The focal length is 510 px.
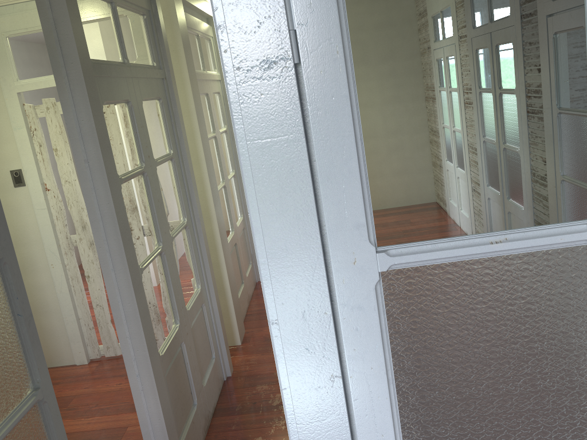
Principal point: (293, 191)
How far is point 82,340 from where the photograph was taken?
4070 mm

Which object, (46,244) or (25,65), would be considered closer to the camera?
(46,244)

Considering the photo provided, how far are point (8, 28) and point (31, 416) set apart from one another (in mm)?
3072

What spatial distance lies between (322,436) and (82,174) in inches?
61.9

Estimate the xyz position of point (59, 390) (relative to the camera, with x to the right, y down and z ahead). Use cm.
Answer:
(-173, 148, 376)

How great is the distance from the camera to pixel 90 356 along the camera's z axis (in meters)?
4.14

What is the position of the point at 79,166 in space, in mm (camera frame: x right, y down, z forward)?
(-875, -103, 2079)

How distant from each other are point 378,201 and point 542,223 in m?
0.27

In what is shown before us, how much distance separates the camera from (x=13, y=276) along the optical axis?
4.64 ft

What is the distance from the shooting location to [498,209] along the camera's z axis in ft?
2.75

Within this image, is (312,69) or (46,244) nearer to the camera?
(312,69)

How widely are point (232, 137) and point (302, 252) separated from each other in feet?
14.0

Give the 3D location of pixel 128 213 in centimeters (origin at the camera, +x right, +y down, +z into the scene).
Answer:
(-126, 17, 387)

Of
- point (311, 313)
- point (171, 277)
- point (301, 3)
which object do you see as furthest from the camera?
point (171, 277)

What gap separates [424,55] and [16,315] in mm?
1291

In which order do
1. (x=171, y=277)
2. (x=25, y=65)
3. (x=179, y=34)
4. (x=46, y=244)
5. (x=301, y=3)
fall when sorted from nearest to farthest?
(x=301, y=3), (x=171, y=277), (x=179, y=34), (x=46, y=244), (x=25, y=65)

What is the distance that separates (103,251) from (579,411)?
1.82 metres

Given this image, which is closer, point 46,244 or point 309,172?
point 309,172

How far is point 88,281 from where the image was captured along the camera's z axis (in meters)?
4.00

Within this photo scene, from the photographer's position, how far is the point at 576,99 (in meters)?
0.79

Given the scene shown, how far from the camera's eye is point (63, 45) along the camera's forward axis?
1979 millimetres

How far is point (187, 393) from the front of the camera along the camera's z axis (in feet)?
9.19

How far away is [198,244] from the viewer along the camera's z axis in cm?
335
